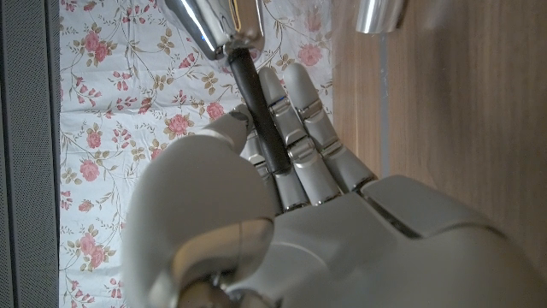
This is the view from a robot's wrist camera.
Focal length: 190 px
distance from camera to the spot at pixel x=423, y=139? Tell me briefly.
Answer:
18.6 centimeters or so.
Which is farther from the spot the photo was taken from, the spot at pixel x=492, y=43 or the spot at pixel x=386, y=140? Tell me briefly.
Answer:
I think the spot at pixel x=386, y=140.
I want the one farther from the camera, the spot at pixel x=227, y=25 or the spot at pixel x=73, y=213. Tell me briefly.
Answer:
The spot at pixel x=73, y=213, it's more distant.
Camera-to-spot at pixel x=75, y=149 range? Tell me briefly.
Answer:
Close to 59.0 centimeters.
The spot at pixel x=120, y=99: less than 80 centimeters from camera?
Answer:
Yes.
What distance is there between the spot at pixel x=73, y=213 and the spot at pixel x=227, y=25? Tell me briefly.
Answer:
I'd say 77.6 centimeters.
